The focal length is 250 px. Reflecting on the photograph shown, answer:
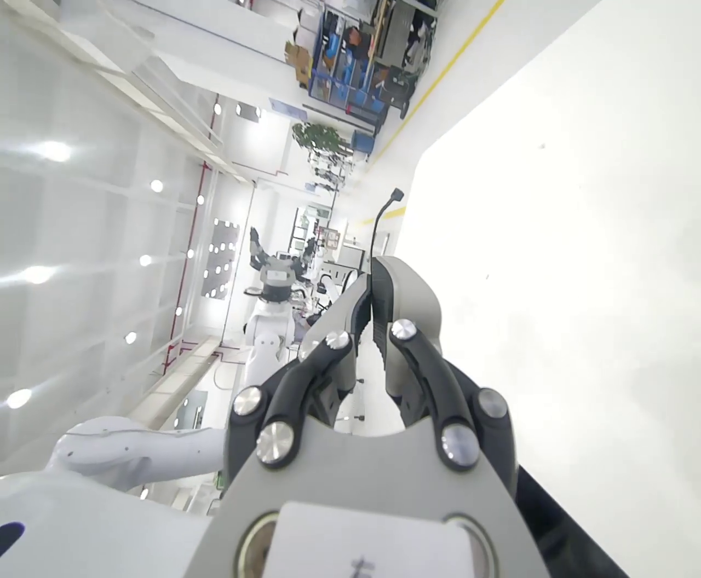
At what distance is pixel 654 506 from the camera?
0.179 meters

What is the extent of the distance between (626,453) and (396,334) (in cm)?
26.7

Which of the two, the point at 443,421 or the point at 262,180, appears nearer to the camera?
the point at 443,421

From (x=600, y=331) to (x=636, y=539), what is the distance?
0.158 metres

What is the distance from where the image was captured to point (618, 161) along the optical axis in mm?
255

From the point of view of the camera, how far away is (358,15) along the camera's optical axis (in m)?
3.219

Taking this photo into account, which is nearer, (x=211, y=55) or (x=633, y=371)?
(x=633, y=371)

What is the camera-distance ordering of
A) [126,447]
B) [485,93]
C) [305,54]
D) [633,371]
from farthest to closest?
[305,54] > [485,93] > [126,447] > [633,371]

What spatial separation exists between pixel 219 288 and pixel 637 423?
8377mm

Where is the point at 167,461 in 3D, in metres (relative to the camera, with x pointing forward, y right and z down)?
(0.461, -0.385, 0.360)

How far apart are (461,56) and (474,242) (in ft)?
8.817

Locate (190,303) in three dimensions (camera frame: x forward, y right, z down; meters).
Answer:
(6.929, -5.158, 0.943)

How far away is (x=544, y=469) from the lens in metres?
0.258

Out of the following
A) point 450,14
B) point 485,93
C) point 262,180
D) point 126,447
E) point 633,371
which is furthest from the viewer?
point 262,180

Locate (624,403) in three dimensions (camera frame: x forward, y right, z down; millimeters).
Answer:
(210, 218, 115)

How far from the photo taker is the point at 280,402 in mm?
68

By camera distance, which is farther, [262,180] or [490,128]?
[262,180]

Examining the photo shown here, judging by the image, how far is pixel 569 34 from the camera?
34.6cm

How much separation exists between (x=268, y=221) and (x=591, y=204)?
7.789 m

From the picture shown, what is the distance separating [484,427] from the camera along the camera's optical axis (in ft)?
0.214

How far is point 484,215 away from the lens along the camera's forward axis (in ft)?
1.450

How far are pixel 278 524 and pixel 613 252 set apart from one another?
329 millimetres

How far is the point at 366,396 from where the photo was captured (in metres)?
2.679
